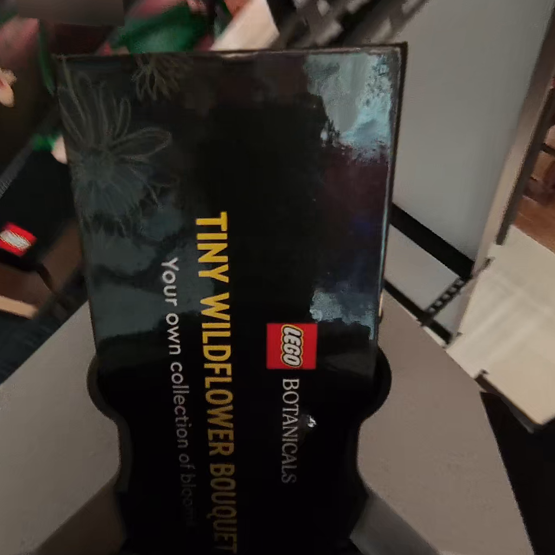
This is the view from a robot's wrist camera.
How far off is point (x=312, y=185) from whoever took this picture?
The camera depth at point (x=312, y=185) is 3.2 inches.
Tell me whether point (x=474, y=374) is closer to the camera than point (x=397, y=405).
no
What depth would a depth sensor at the camera report for point (x=437, y=407)?
Point (x=437, y=407) appears at a camera distance of 3.4 inches.
If I'm looking through this camera, how far away is point (x=424, y=402)?
In this image, the depth of point (x=424, y=402) is roughly 3.4 inches.
Depth reading at point (x=69, y=364)?
As far as I can tell, point (x=69, y=364) is 3.6 inches from the camera.
Find the depth of point (x=540, y=254).
The z-distance from the camera to point (x=540, y=254) is 139.4 inches.
